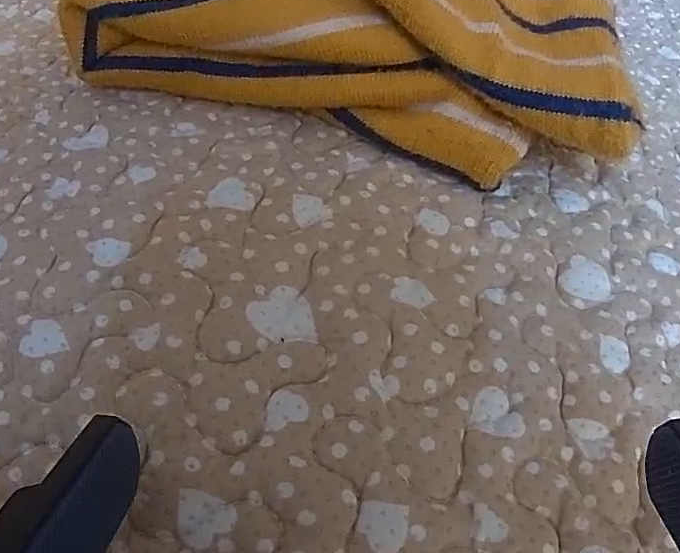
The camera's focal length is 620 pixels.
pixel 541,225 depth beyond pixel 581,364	42 millimeters
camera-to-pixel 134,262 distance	174 millimeters
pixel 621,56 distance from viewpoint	194 millimeters
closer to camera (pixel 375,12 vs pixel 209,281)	pixel 209,281
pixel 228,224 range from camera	189 millimeters
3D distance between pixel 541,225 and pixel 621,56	69 millimeters
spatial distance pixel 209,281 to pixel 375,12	116 millimeters
